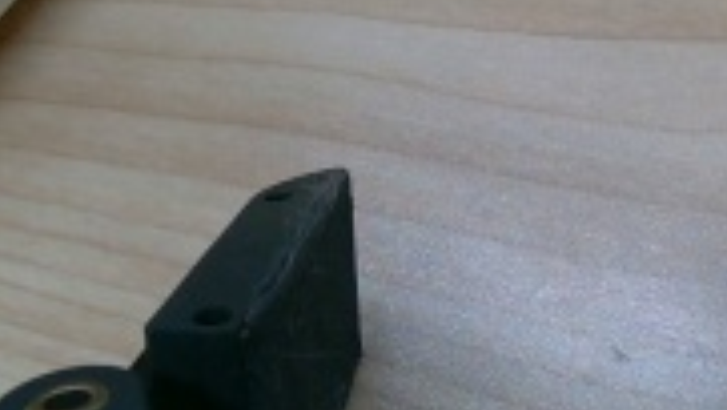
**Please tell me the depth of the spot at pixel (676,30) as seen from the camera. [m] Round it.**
0.13 m

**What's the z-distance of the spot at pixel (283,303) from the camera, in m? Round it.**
0.07 m

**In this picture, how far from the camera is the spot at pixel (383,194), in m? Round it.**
0.12 m

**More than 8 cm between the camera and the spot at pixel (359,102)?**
Yes

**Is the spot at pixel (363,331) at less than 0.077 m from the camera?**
No

